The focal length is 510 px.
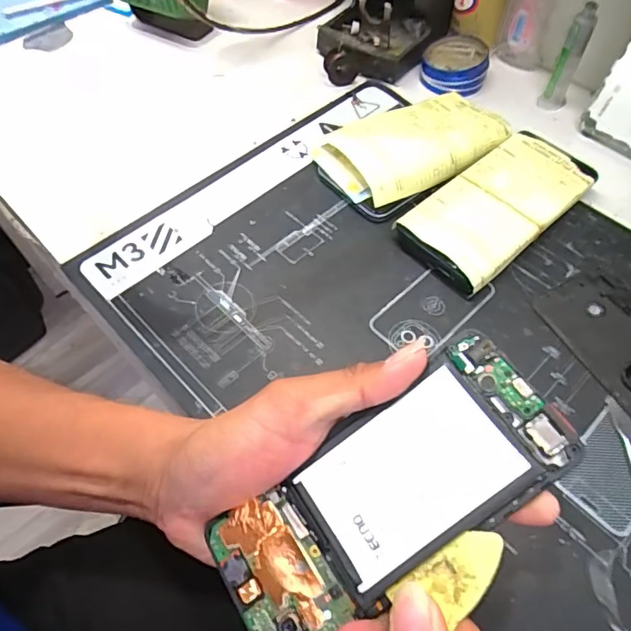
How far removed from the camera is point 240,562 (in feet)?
0.743

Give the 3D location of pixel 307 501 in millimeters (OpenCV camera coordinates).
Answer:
(-4, 83, 227)

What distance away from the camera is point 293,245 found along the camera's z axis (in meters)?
0.385

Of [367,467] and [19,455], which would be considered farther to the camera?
[19,455]

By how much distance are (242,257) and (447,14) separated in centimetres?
32.7

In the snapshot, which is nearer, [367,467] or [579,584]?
[367,467]

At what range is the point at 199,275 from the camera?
1.214 ft

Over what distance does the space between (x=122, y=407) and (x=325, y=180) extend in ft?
0.803

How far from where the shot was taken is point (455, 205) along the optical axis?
0.374 meters

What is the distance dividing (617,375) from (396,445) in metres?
0.185

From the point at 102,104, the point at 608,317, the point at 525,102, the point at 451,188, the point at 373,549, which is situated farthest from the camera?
the point at 102,104

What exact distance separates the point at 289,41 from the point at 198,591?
1.704ft

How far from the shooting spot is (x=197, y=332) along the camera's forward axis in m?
0.345

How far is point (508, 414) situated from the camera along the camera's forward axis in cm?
22.1

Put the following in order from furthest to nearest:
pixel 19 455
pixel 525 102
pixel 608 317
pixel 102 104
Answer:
pixel 102 104 → pixel 525 102 → pixel 608 317 → pixel 19 455

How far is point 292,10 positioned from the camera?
1.948 ft

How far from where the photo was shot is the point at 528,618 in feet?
0.827

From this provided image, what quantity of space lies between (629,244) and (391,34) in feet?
1.033

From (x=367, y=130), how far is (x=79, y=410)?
1.006 ft

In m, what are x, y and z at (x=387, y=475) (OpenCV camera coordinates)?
(0.032, 0.070, 0.223)

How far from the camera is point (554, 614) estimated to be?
255mm

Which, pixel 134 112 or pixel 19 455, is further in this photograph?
pixel 134 112

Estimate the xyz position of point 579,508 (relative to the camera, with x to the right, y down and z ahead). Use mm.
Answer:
(146, 107, 281)
